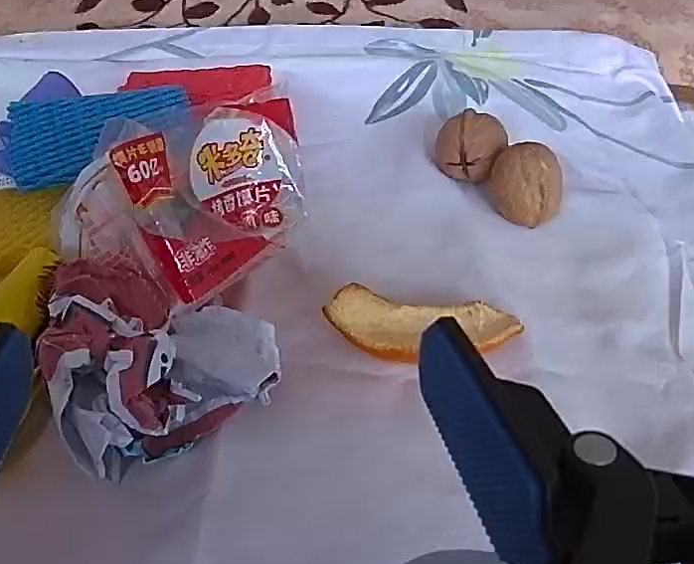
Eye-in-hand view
A string stretched from the point at (169, 541) to the point at (263, 431) would measure 4.8 cm.
distance from the point at (330, 173) to the point at (611, 276) is roughly 14.0 cm
The point at (240, 419) appears at a camera distance of 19.6 cm.
Between the point at (330, 173) and the point at (169, 541), the one that comes first in depth is the point at (169, 541).
The point at (307, 417) appears at a camera distance of 19.9 cm.
Along the camera's viewing axis, the point at (611, 276) is 24.6 cm out.
Between the point at (397, 218) and the point at (263, 431), the object deeper in the scene is the point at (397, 218).
